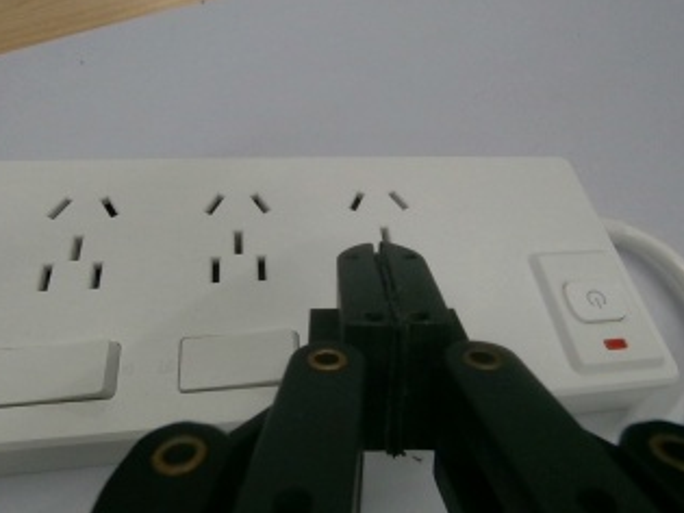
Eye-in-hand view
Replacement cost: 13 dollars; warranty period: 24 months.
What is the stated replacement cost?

13 dollars

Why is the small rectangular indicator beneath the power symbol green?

The indicator is red, not green.

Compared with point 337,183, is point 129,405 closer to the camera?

Yes.

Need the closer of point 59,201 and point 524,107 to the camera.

Point 59,201.

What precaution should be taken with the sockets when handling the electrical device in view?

Keep metal objects and liquids away.

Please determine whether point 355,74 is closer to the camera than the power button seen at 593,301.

No.

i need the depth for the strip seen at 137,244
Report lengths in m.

About 0.130 m.

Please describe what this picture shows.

A black robotic gripper with closed jaws is positioned over a white power strip that has several sockets and switches and rests on a pale surface.

